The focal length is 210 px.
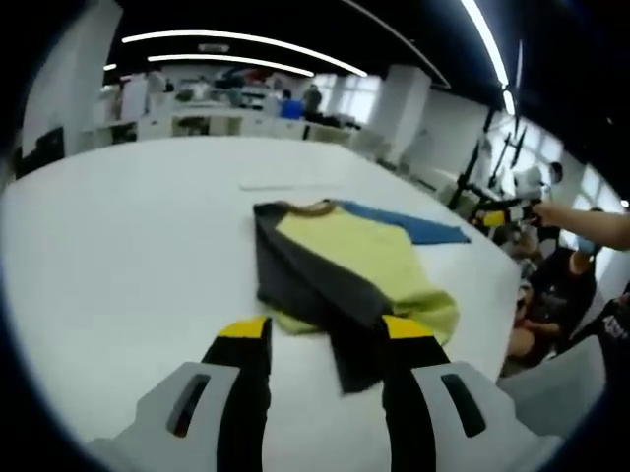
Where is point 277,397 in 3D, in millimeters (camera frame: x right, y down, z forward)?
(-39, 141, 133)

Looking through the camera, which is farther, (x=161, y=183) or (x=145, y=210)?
(x=161, y=183)

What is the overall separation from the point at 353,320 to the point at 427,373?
0.453ft

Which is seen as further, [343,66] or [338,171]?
[343,66]

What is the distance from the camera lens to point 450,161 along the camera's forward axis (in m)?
3.793

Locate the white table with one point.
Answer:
[128, 256]

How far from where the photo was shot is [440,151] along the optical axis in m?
3.917

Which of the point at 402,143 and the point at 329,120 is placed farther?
the point at 402,143

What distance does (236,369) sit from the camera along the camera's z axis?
0.061 m

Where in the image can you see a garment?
(345, 261)

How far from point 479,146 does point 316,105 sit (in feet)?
13.360

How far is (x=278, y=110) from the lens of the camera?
95.60 inches

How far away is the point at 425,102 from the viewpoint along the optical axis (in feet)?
12.701

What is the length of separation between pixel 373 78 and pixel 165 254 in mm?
5701

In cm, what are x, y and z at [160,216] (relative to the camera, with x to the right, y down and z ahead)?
(-27.5, -2.5, 27.6)

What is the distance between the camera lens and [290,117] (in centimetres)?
237.7

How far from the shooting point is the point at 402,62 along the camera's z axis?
3.278m

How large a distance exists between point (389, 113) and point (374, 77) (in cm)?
134.9

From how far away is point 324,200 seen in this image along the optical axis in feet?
1.497
